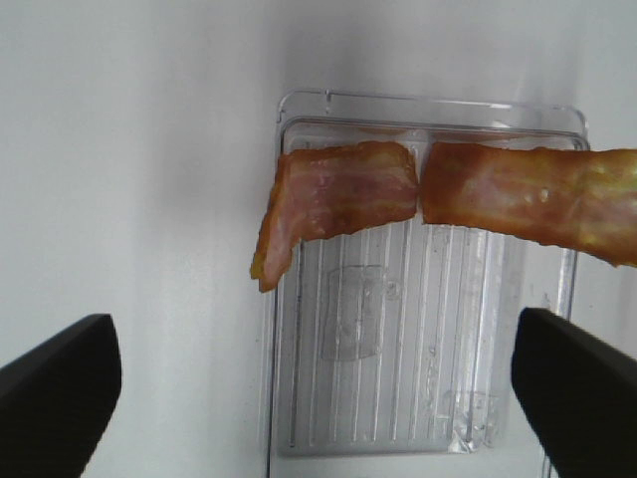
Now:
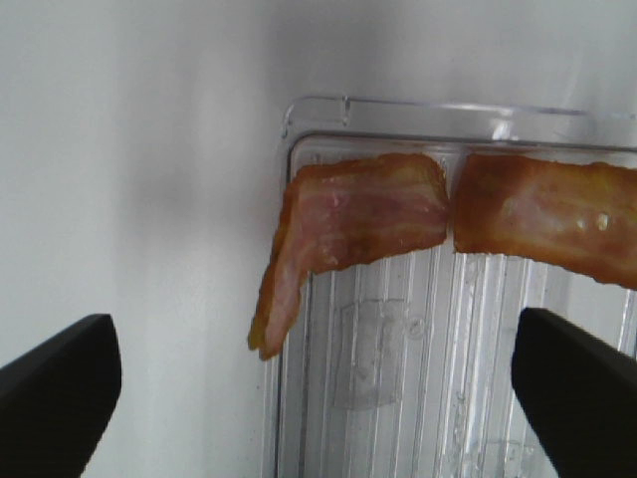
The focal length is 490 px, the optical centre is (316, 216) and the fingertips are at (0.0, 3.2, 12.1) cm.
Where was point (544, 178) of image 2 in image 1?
[498, 162]
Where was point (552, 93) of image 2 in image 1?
[505, 88]
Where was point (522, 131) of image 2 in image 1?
[478, 120]
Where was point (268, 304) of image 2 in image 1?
[265, 243]
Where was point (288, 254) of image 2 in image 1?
[282, 211]
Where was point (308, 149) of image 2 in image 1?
[299, 138]
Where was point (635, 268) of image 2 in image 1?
[568, 230]
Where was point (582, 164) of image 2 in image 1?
[528, 150]
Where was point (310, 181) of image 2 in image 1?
[300, 163]
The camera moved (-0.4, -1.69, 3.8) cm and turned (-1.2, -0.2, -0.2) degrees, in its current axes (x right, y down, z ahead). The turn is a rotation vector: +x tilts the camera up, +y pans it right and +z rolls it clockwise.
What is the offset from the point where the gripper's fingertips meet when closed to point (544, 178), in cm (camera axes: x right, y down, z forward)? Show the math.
Same point in image 1: (498, 162)
Lens distortion: small
With the camera's turn undone = (498, 162) rotated by (1.2, 0.2, 0.2) degrees = (501, 152)
Shift in x = 501 − 544 = -43 px
Pixels from centre = 501 − 316 = 185 px
Depth = (focal length × move right − pixels from centre × move ahead) ÷ shift = (490 × (-0.4) − 185 × 3.8) ÷ (-43) = (-196 − 703) ÷ (-43) = -899 ÷ (-43) = 20.9 cm
Right of the camera = (x − centre x) × depth ÷ focal length = (544 − 316) × 20.9 ÷ 490 = 9.7 cm
Down from the camera = (y − centre y) × depth ÷ focal length = (178 − 216) × 20.9 ÷ 490 = -1.6 cm
From the fingertips = (right, down, depth) − fingertips = (9.7, -1.6, 20.9) − (0.0, 3.2, 12.1) = (9.7, -4.8, 8.8) cm
Between the fingers? no
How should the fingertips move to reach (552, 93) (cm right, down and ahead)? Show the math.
Same point in image 1: (505, 88)
Lens distortion: small
With the camera's turn undone = (505, 88) rotated by (1.2, 0.2, 0.2) degrees = (509, 77)
Shift in x = 509 − 552 = -43 px
Pixels from centre = 509 − 316 = 193 px
Depth = (focal length × move right − pixels from centre × move ahead) ÷ shift = (490 × (-0.4) − 193 × 3.8) ÷ (-43) = (-196 − 733.4) ÷ (-43) = -929.4 ÷ (-43) = 21.6 cm
Right of the camera = (x − centre x) × depth ÷ focal length = (552 − 316) × 21.6 ÷ 490 = 10.4 cm
Down from the camera = (y − centre y) × depth ÷ focal length = (93 − 216) × 21.6 ÷ 490 = -5.4 cm
From the fingertips = (right, down, depth) − fingertips = (10.4, -5.4, 21.6) − (0.0, 3.2, 12.1) = (10.4, -8.6, 9.5) cm
Between the fingers? no
